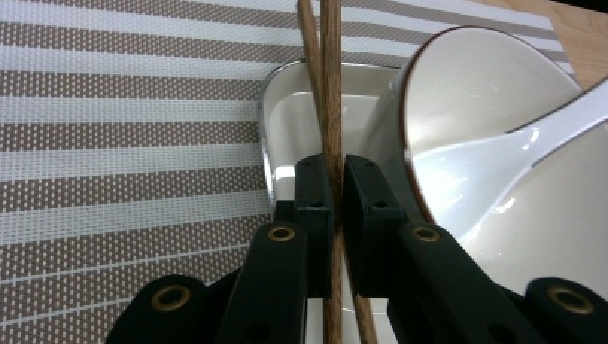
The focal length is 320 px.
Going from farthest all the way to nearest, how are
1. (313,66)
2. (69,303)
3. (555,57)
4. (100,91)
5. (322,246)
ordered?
1. (555,57)
2. (313,66)
3. (100,91)
4. (69,303)
5. (322,246)

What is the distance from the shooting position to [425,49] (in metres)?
0.111

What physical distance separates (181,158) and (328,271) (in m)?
0.087

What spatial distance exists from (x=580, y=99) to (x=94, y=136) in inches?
7.88

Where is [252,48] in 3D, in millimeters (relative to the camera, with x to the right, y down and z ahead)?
(-27, -64, 167)

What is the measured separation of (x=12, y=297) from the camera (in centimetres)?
10.5

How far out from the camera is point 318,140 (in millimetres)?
161

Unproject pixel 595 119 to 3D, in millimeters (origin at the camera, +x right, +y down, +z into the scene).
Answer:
(122, -22, 134)

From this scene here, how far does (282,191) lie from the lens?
147mm

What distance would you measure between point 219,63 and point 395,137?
0.331 feet

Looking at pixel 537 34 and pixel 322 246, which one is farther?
pixel 537 34

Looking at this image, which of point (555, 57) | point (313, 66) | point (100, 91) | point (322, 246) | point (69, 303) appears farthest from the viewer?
point (555, 57)

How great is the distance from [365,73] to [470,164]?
0.068 metres

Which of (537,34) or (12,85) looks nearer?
(12,85)

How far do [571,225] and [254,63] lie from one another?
16.6cm

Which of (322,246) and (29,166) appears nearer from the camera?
(322,246)

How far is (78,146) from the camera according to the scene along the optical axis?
125 mm

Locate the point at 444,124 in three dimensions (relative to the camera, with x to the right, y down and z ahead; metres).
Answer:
(0.071, -0.024, 0.162)

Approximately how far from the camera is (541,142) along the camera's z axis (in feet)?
0.449

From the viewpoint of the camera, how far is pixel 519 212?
162mm

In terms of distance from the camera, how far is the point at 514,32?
262 millimetres

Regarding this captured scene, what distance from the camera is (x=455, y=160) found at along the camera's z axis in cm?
14.4

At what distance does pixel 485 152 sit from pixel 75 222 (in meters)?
0.168
